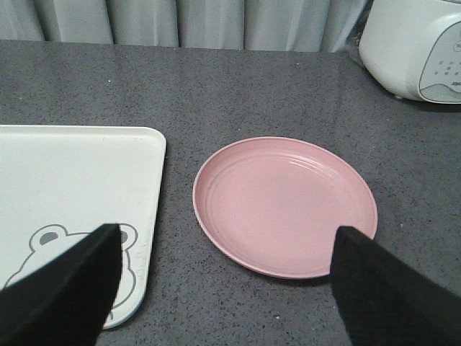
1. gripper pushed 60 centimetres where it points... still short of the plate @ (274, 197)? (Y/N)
N
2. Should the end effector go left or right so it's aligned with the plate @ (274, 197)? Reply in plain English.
The lateral correction needed for the plate @ (274, 197) is to the right.
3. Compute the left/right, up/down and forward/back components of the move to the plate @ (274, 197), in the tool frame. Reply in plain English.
The fingertips will meet the plate @ (274, 197) after a gripper-frame move of 5.4 centimetres to the right, 11.7 centimetres down and 27.1 centimetres forward.
